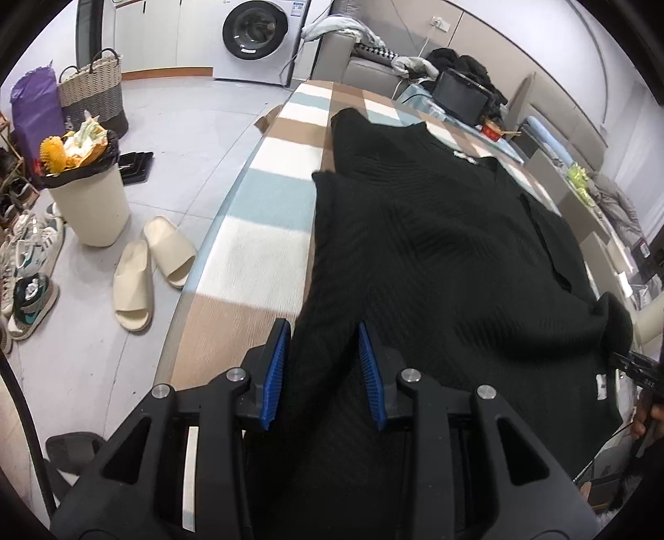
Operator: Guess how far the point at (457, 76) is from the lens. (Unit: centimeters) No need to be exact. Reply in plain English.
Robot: Its depth is about 89 cm.
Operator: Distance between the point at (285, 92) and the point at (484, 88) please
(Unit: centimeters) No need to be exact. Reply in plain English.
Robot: 151 cm
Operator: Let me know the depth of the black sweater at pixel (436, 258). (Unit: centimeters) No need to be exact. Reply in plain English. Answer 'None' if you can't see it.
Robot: I'd estimate 19 cm.
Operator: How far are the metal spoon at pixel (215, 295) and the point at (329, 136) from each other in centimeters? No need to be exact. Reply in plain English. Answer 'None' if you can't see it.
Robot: None
